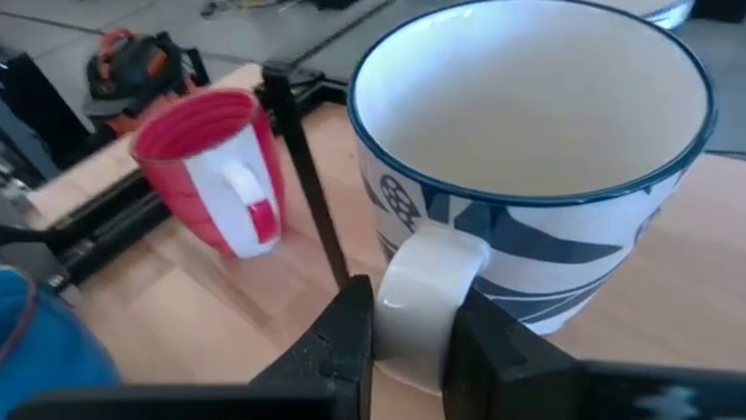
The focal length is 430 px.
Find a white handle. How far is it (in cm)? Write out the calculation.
Position in the image: (440, 258)
Edge pixels: (395, 377), (451, 229)
Apparent span = √((451 - 395)² + (377 - 229)²) = 158 px
Actual span ≈ 3.6 cm
Distance from the camera = focal length · actual span / apparent span = 430 · 3.6 / 158 = 9.8 cm
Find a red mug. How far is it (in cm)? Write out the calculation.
Position in the image: (190, 177)
Edge pixels: (169, 207), (275, 145)
Apparent span = √((275 - 169)² + (207 - 145)²) = 123 px
Actual span ≈ 7.9 cm
Distance from the camera = focal length · actual span / apparent span = 430 · 7.9 / 123 = 27.6 cm
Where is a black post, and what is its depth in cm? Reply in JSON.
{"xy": [276, 74], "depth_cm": 12.6}
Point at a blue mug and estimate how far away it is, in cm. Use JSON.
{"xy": [531, 101], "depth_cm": 13.4}
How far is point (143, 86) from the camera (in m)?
1.689
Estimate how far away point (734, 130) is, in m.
1.505
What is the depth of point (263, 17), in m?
3.313
